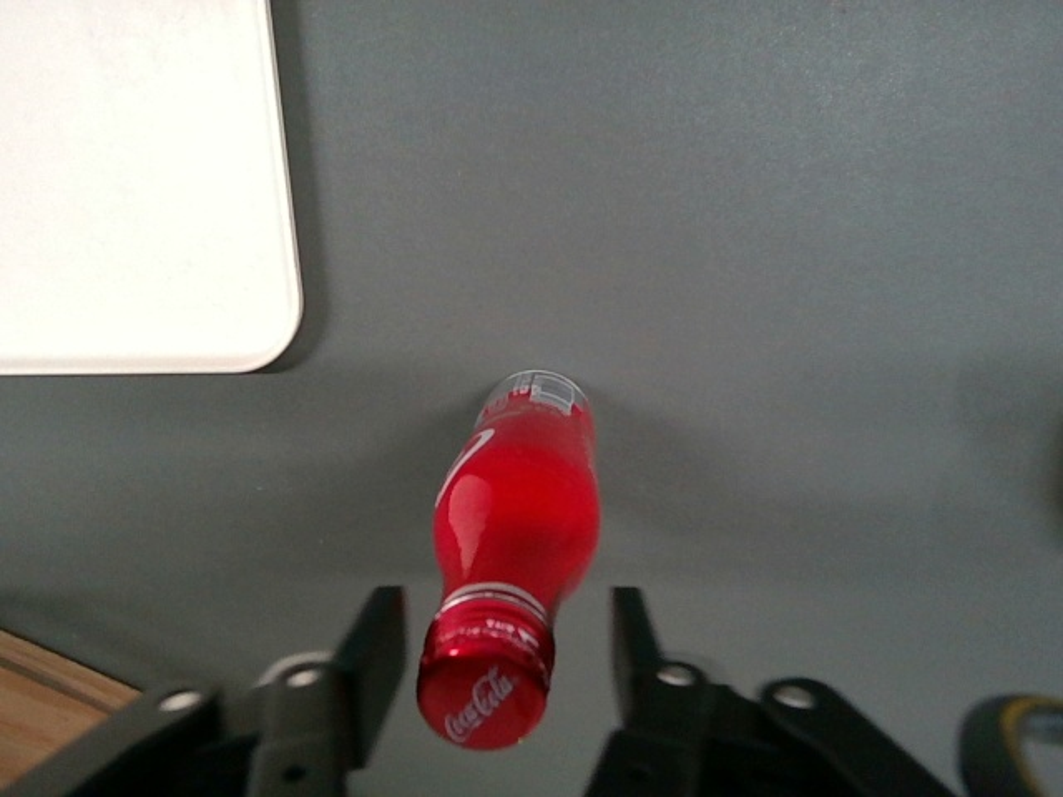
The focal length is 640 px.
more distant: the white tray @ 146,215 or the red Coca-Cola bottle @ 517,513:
the white tray
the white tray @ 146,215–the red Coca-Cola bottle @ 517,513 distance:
22.3 cm
